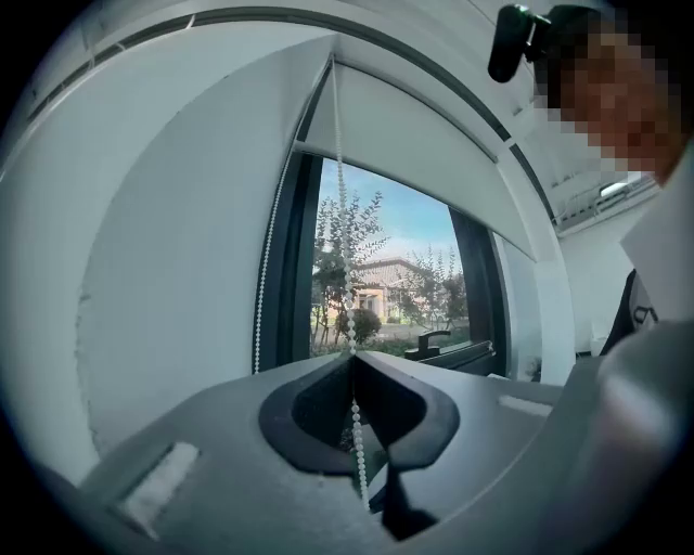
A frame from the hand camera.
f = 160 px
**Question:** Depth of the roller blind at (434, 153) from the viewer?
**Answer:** 40.5 cm

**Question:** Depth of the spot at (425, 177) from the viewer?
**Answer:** 35.9 cm

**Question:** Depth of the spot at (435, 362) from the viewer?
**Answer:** 35.2 cm

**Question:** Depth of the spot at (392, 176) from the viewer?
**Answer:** 32.2 cm

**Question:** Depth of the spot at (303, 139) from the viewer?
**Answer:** 26.8 cm

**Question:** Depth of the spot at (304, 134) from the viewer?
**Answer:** 27.1 cm

